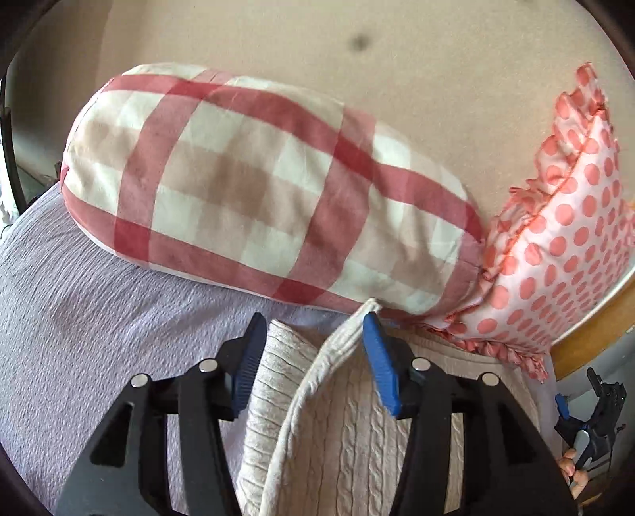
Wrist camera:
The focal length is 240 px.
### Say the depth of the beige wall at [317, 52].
about 19.1 cm

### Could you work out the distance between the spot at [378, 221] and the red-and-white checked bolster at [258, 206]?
about 8.1 cm

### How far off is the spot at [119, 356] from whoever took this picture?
about 12.3 cm

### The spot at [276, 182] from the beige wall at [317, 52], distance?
about 18.2 cm

